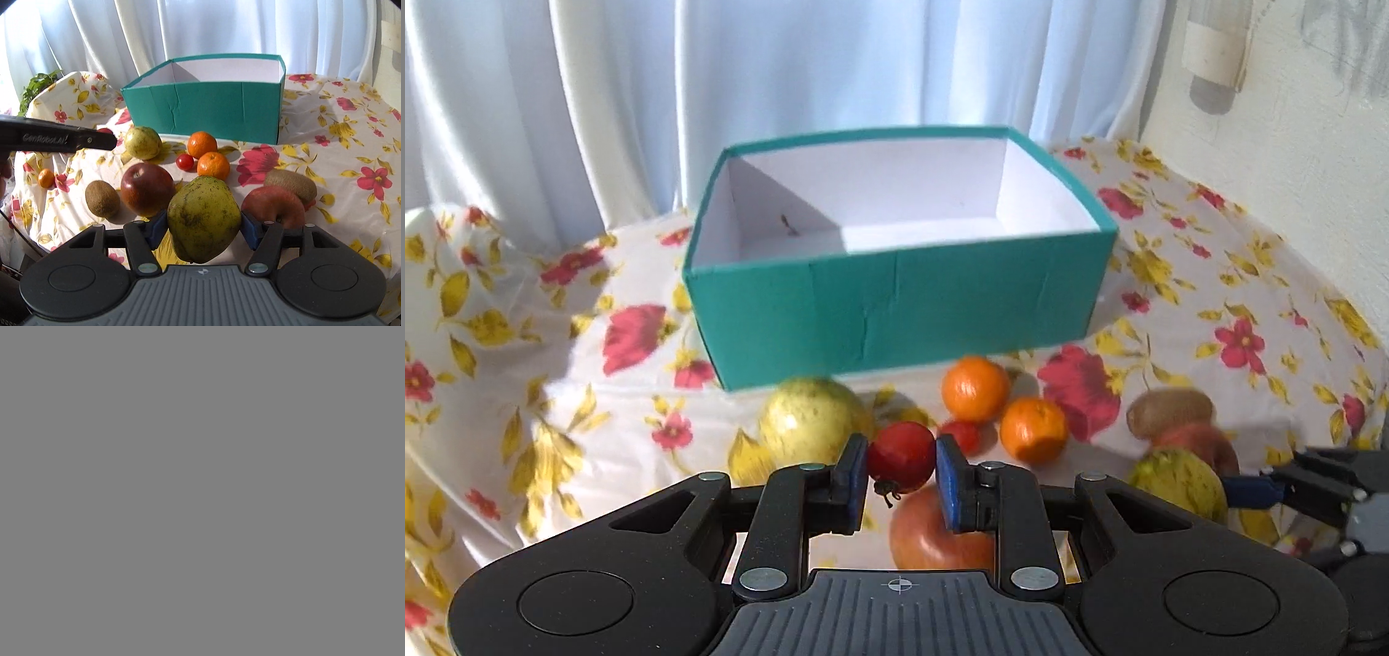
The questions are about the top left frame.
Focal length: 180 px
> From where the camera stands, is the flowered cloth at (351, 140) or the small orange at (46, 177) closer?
flowered cloth
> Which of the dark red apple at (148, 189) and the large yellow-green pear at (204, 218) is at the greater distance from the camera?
dark red apple
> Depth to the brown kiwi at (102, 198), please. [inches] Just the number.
8.8
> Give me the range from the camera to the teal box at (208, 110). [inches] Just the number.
11.2
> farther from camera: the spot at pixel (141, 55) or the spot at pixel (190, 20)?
spot at pixel (141, 55)
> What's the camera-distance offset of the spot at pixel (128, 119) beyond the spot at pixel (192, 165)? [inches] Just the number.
6.8
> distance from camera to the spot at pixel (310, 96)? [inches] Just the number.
15.7
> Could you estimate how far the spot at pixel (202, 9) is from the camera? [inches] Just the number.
15.6
